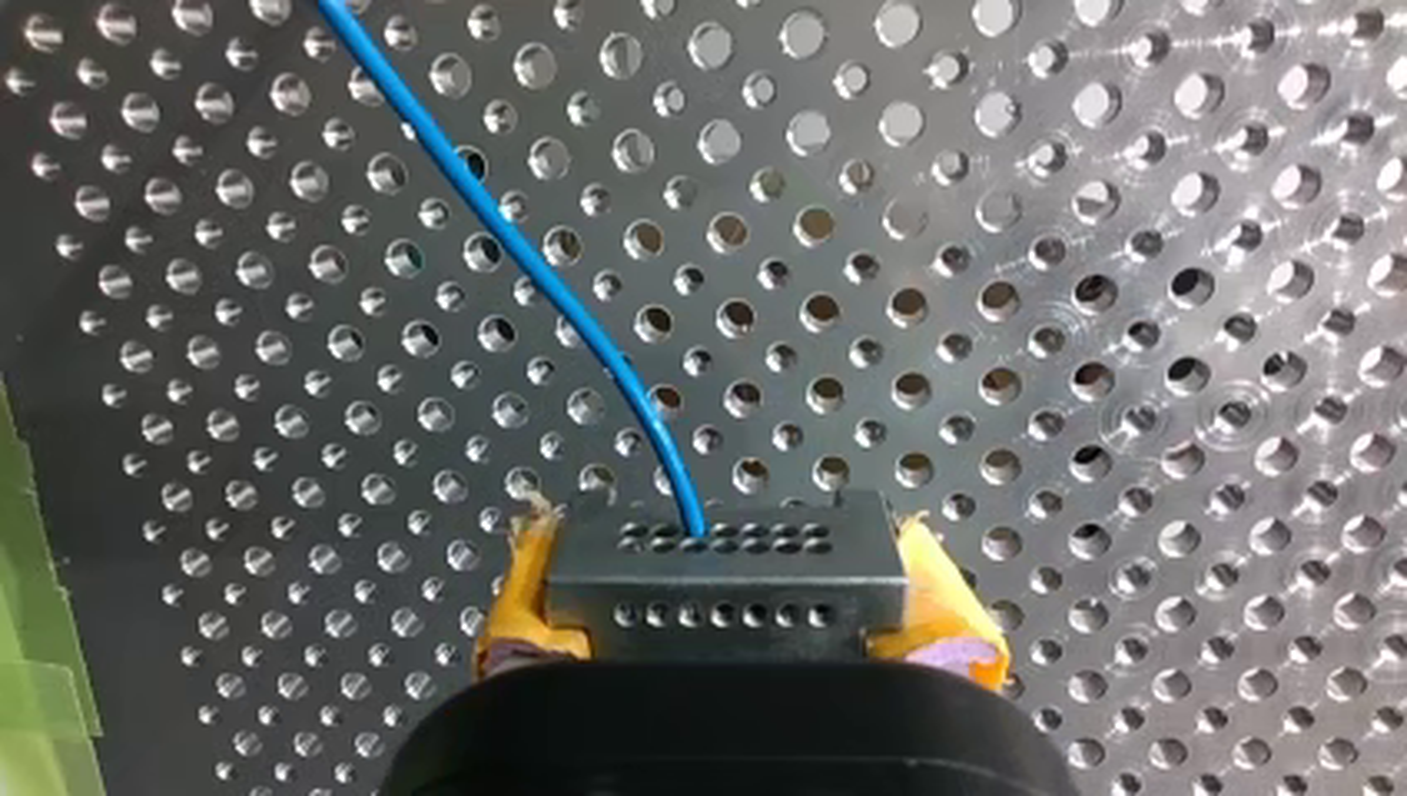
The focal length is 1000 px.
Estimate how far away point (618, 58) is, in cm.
22.2
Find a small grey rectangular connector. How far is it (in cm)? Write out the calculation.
Location: (774, 588)
Edges: (549, 575), (904, 575)
Size in pixels = 904 - 549 = 355 px
Real size ~ 4.3 cm
Depth = focal length * real size / size in pixels = 1000 * 4.3 / 355 = 12.1 cm
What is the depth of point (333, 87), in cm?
23.3
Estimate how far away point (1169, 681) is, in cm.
25.2
